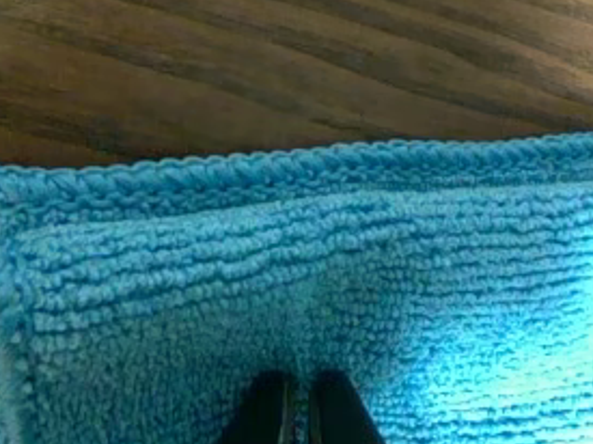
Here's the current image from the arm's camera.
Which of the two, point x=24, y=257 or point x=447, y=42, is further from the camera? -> point x=447, y=42
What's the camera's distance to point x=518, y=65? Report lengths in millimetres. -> 109 millimetres
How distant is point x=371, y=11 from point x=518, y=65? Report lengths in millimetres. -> 28 millimetres
